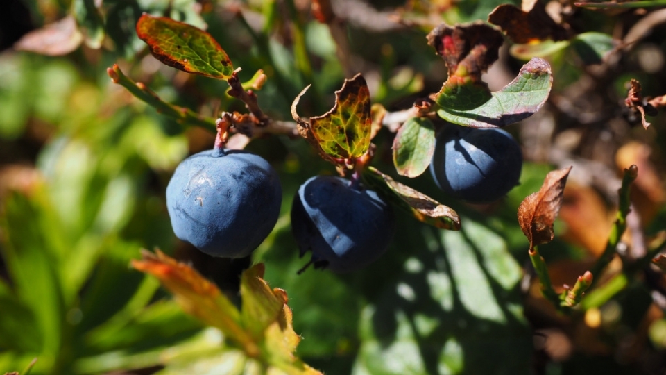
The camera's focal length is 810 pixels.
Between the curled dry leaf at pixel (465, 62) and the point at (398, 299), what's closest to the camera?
The nearer one is the curled dry leaf at pixel (465, 62).
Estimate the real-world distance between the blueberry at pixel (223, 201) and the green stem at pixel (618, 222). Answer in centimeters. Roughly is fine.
~4 cm
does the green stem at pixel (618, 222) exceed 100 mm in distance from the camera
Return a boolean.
false
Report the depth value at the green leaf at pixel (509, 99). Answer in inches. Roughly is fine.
Its depth is about 3 in.
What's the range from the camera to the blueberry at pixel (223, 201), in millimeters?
Roughly 68 mm from the viewpoint.
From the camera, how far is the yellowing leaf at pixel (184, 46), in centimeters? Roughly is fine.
It's roughly 7 cm from the lens.
